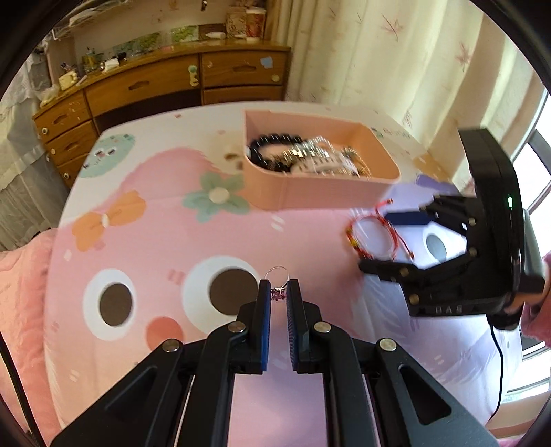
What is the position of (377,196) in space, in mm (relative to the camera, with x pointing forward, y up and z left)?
(211, 41, -113)

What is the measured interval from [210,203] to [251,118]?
128 millimetres

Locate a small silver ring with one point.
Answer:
(276, 279)

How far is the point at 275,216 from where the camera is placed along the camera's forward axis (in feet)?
0.69

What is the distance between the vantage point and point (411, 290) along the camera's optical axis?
12.5cm

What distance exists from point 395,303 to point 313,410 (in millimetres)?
121

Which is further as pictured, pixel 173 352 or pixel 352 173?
pixel 352 173

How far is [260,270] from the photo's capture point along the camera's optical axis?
0.583 feet

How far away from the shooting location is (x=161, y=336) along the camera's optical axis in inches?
5.37

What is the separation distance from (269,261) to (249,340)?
0.365ft

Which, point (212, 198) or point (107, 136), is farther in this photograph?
point (107, 136)

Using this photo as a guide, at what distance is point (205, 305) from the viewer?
0.16m

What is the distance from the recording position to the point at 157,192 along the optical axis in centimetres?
21.2

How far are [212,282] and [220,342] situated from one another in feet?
0.35

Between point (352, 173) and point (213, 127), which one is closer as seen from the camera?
point (352, 173)

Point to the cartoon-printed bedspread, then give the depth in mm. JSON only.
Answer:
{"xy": [172, 248], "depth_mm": 179}

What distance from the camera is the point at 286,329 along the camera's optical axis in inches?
6.01

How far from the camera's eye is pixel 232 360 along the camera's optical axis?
0.06 m

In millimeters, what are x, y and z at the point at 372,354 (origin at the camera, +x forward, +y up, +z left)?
(64, -46, -37)
